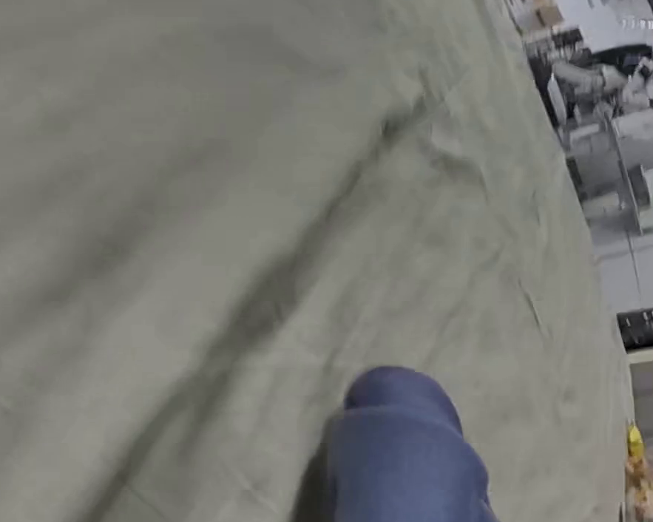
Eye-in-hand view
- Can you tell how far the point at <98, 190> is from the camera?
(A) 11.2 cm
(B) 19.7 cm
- (A) 11.2 cm
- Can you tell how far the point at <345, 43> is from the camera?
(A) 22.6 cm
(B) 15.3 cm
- (A) 22.6 cm
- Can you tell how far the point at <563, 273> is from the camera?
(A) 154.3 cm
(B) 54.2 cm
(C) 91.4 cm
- (B) 54.2 cm
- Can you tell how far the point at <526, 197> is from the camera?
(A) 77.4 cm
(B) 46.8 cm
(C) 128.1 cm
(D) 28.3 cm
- (B) 46.8 cm
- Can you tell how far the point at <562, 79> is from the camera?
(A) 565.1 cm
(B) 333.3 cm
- (B) 333.3 cm
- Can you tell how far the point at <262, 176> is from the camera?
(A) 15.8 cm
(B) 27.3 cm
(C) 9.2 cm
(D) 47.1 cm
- (A) 15.8 cm
